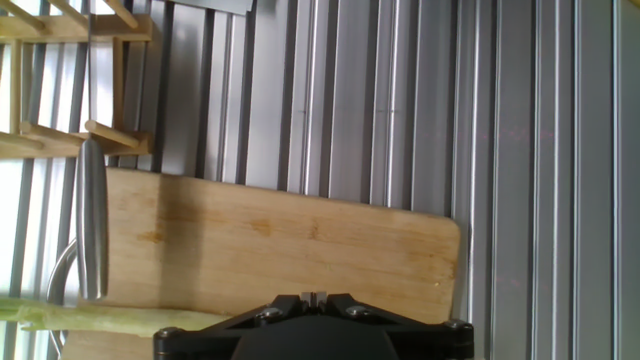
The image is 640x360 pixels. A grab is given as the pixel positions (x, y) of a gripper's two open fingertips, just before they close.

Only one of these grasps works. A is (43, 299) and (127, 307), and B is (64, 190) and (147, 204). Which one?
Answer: B

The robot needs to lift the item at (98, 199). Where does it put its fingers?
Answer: [[63, 187], [148, 219]]

